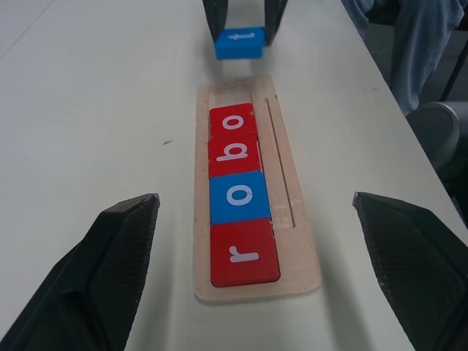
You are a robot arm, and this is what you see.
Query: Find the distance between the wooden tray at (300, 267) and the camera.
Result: About 12.1cm.
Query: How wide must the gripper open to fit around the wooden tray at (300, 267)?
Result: Roughly 5.4cm.
